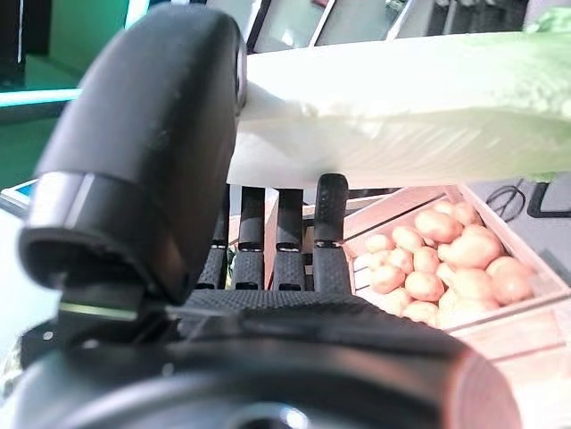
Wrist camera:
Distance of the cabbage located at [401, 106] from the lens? approx. 4.5 inches
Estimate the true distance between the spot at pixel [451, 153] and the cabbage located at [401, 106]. approx. 1.5 inches
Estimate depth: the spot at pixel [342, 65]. approx. 4.8 inches
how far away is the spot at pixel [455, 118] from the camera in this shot approx. 4.6 inches
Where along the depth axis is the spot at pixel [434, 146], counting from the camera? approx. 4.9 inches
